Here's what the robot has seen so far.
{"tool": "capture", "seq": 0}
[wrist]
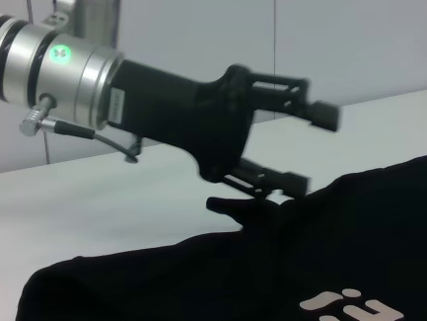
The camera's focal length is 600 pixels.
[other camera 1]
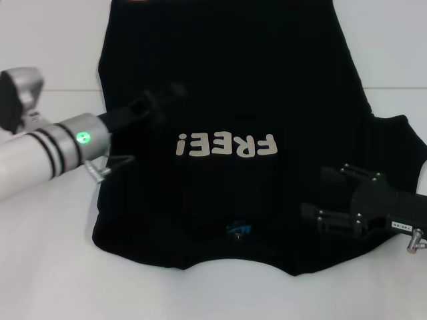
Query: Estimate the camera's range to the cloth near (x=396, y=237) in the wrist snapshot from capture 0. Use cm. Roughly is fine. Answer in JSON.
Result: {"result_cm": 56}
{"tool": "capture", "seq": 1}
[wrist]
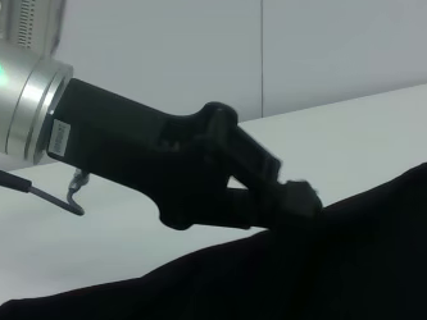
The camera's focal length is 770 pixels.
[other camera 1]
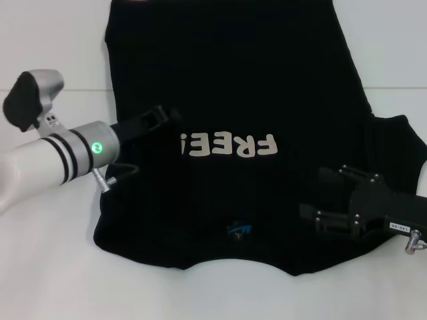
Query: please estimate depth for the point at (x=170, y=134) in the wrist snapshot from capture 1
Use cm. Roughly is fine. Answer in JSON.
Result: {"result_cm": 45}
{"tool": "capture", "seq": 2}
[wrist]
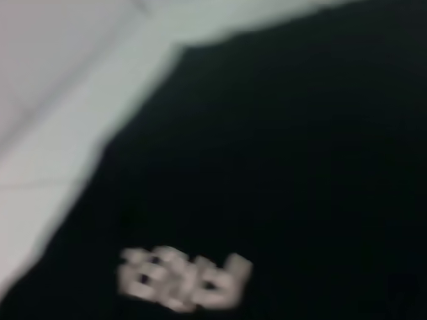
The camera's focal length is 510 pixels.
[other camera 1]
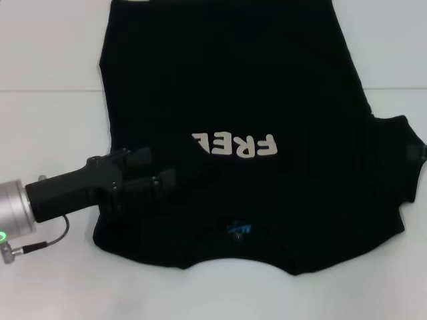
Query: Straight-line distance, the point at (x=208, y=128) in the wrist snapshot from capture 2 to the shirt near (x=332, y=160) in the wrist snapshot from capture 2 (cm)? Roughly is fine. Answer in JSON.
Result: {"result_cm": 20}
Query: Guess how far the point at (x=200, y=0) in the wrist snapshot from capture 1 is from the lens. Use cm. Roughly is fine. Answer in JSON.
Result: {"result_cm": 94}
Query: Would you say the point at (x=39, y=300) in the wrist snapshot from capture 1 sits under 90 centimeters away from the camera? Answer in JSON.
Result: {"result": true}
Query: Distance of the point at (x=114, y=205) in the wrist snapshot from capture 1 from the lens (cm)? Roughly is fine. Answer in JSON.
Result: {"result_cm": 71}
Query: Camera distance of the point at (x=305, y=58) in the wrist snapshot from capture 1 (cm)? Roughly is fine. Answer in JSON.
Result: {"result_cm": 105}
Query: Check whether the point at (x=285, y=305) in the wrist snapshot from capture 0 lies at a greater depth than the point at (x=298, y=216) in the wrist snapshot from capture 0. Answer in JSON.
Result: {"result": false}
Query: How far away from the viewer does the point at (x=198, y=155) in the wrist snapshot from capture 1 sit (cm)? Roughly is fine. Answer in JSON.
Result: {"result_cm": 44}
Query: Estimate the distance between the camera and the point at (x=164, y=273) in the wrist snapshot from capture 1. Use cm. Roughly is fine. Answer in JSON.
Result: {"result_cm": 52}
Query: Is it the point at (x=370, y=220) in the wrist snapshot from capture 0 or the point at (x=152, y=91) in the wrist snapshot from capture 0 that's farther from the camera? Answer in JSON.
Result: {"result": "point at (x=370, y=220) in the wrist snapshot from capture 0"}
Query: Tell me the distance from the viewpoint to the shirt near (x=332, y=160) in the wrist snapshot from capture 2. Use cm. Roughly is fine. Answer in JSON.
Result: {"result_cm": 45}
